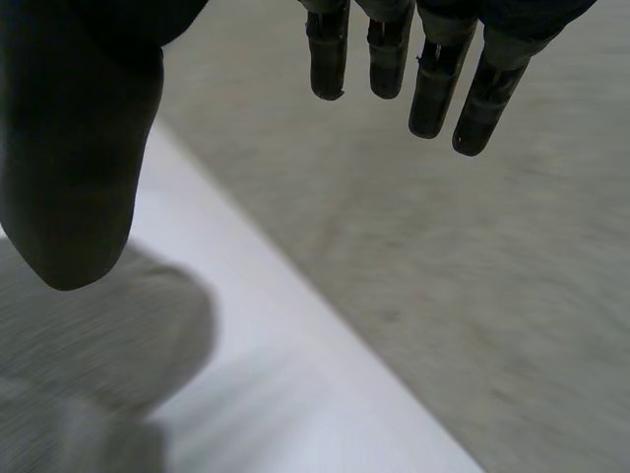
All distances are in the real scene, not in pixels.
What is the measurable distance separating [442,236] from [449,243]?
16 millimetres

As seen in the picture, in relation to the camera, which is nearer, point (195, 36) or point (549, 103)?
point (549, 103)

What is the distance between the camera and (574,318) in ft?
1.800

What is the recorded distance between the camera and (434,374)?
639 mm

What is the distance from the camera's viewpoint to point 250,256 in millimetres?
688

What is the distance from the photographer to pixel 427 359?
64.3 cm

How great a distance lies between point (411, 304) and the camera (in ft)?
2.139

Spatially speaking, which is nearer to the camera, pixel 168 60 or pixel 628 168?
pixel 628 168

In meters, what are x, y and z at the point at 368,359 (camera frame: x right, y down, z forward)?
(0.097, 0.214, 0.658)

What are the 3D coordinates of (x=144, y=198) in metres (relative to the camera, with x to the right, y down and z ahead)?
(-0.277, -0.057, 0.640)

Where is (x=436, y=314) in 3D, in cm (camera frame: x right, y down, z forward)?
(20.5, 13.4, 63.4)

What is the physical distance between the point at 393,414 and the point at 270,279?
28.7 centimetres

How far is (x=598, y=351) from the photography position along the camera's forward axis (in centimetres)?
53.7

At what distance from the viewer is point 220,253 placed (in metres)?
0.649

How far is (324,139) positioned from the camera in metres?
0.713

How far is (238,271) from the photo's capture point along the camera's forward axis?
63.6 cm

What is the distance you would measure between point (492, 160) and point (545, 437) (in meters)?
0.420

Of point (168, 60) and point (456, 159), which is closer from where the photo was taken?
point (456, 159)

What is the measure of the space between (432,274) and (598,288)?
22.6 cm

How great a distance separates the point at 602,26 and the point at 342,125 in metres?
0.394

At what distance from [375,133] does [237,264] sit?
0.325 m
